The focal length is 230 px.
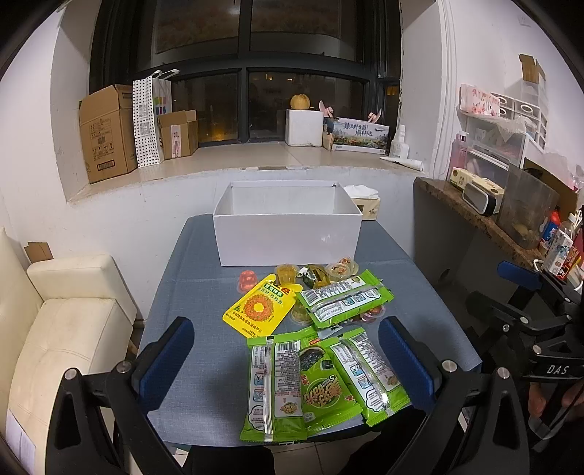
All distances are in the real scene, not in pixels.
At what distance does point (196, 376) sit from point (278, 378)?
120 millimetres

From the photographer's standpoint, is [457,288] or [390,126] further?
[457,288]

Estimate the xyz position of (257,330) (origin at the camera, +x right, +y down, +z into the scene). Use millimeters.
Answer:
(-47, 119, 332)

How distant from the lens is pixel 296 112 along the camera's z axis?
87.3 cm

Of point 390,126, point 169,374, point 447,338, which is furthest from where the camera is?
point 390,126

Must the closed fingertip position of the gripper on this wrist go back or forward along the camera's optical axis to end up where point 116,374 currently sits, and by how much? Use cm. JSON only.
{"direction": "back", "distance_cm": 7.5}

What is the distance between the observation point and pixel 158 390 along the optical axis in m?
0.064

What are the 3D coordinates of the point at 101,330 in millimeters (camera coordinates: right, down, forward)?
(-663, 274, 557)

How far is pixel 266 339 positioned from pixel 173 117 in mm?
923

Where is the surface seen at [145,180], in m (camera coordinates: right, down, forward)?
(-0.462, -0.235, 0.594)

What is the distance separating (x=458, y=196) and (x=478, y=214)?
0.143 metres

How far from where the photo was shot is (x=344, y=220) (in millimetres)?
412

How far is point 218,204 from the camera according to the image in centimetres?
43.5

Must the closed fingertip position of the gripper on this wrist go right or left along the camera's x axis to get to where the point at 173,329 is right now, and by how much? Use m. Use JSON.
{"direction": "left", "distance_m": 0.052}

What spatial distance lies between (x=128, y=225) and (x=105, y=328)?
1.268 ft

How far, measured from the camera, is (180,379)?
256 mm

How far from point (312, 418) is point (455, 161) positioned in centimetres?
102.5

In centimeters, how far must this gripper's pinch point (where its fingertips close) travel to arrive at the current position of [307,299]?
21.8

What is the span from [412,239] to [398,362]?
1.024 meters

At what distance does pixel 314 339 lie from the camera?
30.4cm

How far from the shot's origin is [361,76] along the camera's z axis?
911 millimetres

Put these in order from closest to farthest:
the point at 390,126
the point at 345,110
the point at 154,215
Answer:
the point at 154,215 → the point at 390,126 → the point at 345,110

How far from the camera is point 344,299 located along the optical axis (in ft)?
1.104

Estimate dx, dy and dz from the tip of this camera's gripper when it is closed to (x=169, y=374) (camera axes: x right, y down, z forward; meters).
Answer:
(-0.050, 0.017, -0.055)

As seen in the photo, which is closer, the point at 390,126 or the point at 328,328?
the point at 328,328

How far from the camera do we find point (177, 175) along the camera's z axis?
24.03 inches

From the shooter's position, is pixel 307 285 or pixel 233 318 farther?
pixel 307 285
